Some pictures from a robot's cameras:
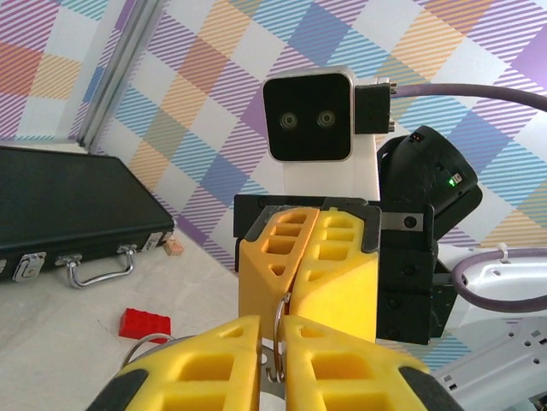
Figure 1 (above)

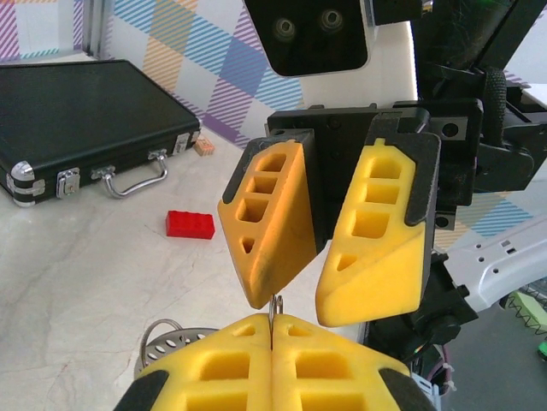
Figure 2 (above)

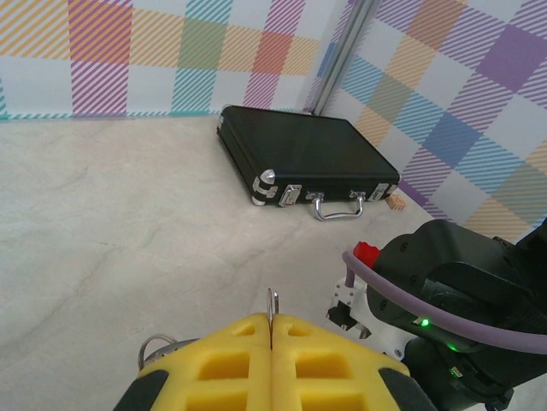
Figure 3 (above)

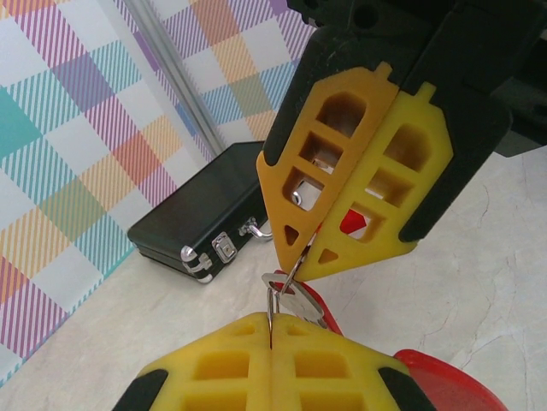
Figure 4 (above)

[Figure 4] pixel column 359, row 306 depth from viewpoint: 34.0 centimeters
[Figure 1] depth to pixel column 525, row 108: 56.7 centimeters
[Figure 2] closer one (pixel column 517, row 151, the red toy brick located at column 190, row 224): Pixel column 517, row 151
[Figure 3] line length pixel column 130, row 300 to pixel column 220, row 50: 50.6 centimeters
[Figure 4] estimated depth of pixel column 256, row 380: 6.1 centimeters
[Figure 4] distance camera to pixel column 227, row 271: 47.9 centimeters
